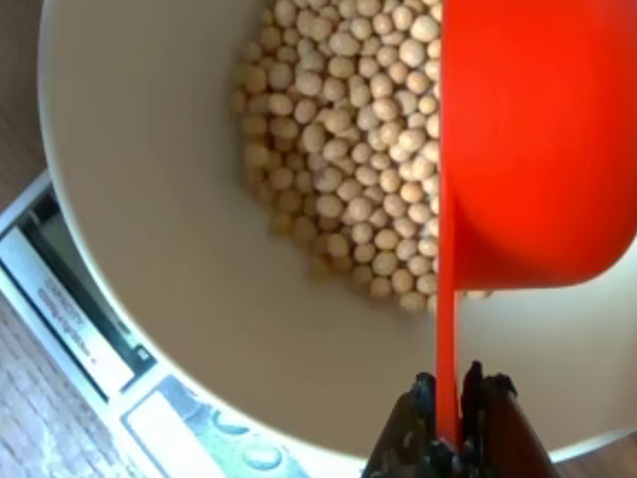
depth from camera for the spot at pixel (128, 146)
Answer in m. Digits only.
0.176
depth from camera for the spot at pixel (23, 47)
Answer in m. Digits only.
0.277
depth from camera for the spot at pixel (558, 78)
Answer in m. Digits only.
0.088
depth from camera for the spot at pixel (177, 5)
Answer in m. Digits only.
0.184
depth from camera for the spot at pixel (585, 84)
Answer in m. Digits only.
0.088
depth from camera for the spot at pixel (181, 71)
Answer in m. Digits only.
0.192
